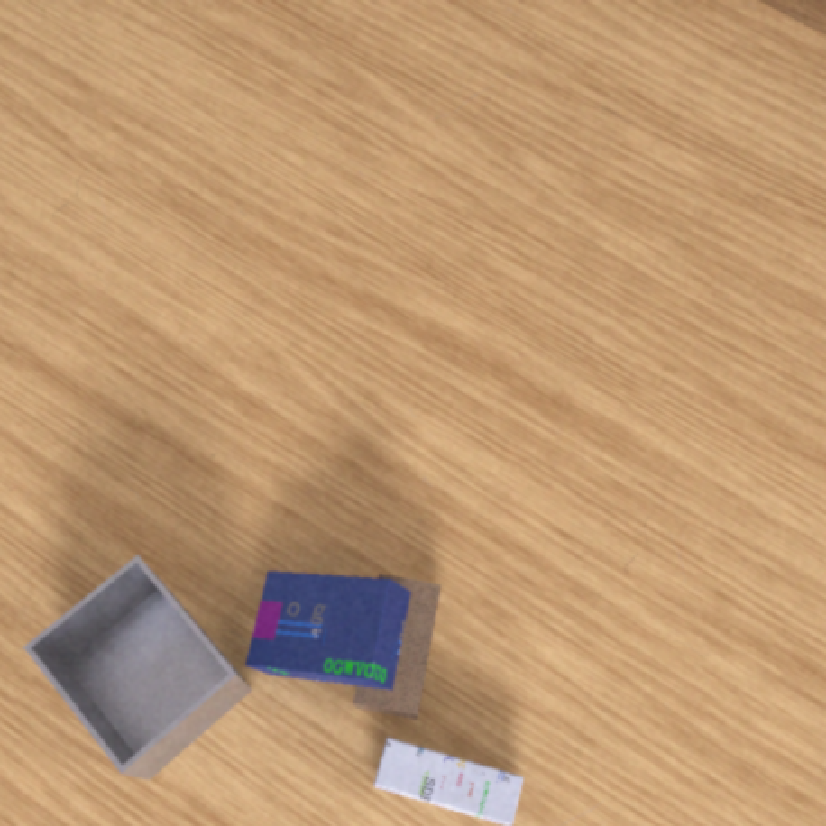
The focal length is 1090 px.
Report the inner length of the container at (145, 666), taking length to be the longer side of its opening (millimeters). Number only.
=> 70
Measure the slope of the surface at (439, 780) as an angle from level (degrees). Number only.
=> 0
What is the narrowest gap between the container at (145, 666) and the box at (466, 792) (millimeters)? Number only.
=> 73
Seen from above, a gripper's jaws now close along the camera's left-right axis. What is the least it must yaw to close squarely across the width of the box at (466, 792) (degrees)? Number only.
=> 75
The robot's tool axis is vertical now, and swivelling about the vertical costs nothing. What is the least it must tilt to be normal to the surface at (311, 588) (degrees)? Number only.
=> 27
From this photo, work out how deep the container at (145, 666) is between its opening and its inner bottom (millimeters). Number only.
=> 54
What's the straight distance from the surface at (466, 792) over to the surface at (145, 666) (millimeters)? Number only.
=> 174
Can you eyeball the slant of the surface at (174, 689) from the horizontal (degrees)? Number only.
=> 0
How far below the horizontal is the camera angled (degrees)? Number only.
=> 69
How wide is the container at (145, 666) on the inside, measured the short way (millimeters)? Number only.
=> 60
